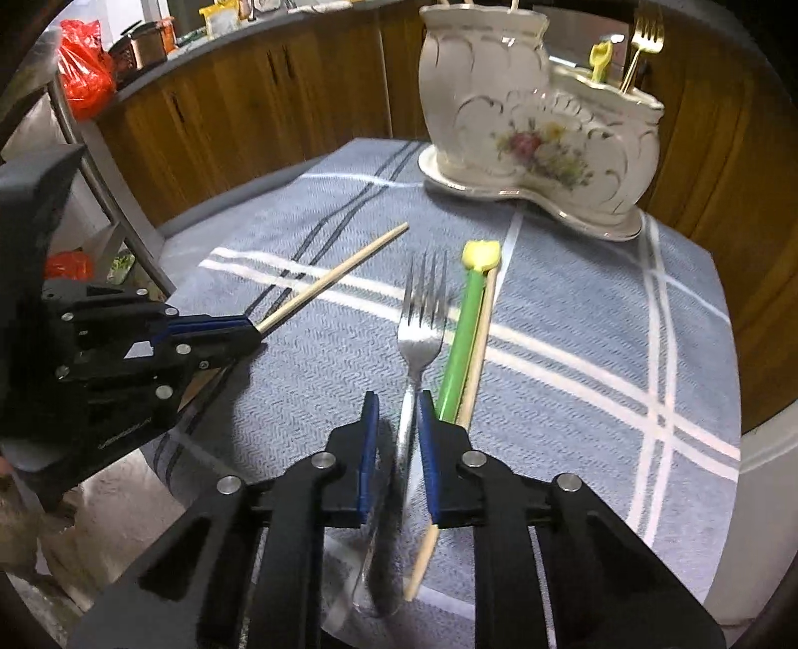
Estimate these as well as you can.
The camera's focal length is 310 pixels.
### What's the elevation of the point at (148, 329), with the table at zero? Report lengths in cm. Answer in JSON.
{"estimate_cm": 4.7}

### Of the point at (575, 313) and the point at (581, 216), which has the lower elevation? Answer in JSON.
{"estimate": "point at (575, 313)"}

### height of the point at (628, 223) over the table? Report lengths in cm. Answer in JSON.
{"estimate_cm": 2.5}

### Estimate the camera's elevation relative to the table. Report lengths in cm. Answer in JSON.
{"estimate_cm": 13.7}

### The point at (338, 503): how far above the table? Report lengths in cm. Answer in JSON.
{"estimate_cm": 6.1}

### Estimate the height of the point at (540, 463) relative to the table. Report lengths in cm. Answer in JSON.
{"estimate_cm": 0.0}

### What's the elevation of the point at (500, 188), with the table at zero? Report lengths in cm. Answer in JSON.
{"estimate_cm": 2.2}

